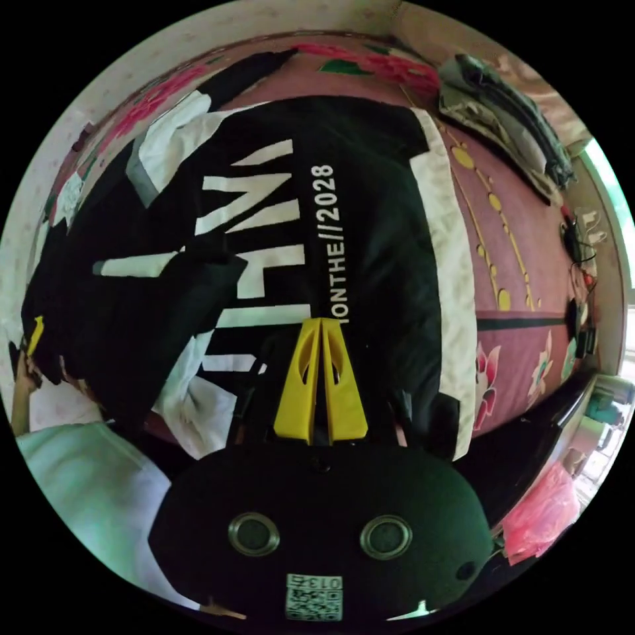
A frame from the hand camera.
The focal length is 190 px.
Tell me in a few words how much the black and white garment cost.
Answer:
Can't tell its price from the photo.
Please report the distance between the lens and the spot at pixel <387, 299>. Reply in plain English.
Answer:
It's roughly 18.8 cm from the lens.
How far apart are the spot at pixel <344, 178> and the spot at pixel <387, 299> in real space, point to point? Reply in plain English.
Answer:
Approximately 14.5 cm.
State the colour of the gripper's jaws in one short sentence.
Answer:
The gripper's jaws are yellow.
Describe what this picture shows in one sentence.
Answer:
A fisheye view from above a gripper shows a black and white garment with large white lettering spread over a pink floral surface, with folded clothing, a pink plastic bag and other items around it.
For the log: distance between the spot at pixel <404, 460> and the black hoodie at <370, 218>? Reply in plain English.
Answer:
Estimated: 20.4 cm.
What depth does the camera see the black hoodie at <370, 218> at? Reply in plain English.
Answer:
17.6 cm from the camera.
